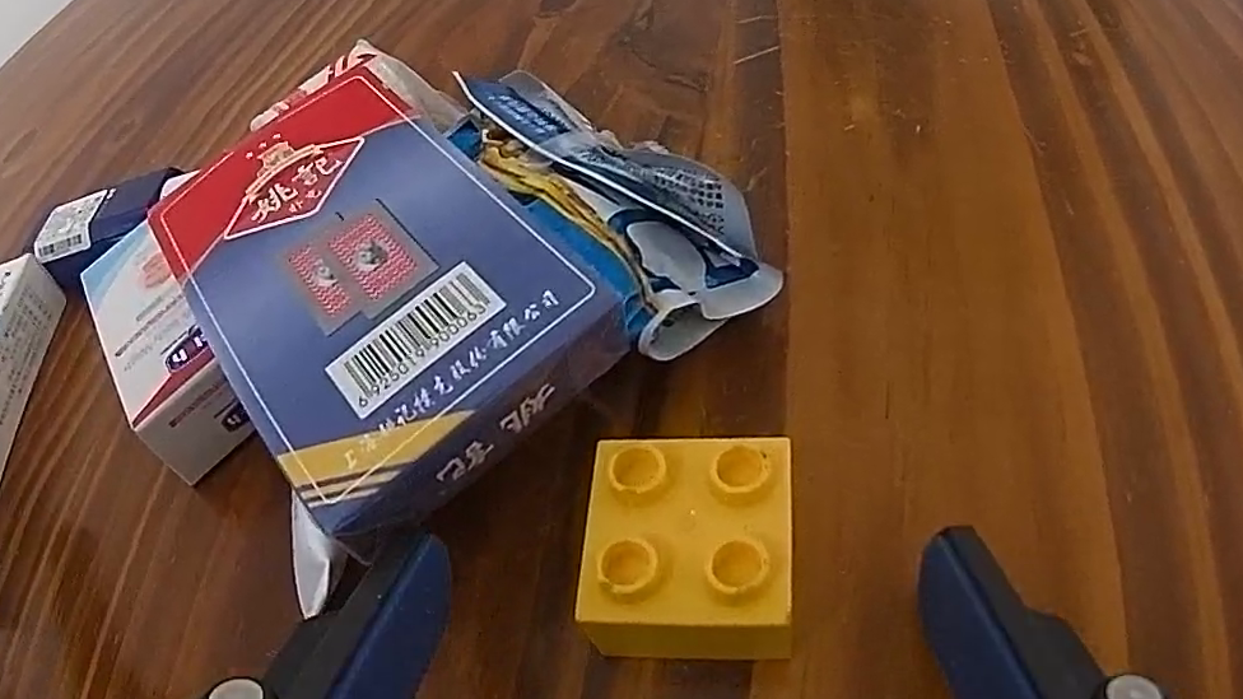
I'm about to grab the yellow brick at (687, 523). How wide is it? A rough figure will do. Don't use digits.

Three centimetres.

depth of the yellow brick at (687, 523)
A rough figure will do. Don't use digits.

Eleven centimetres.

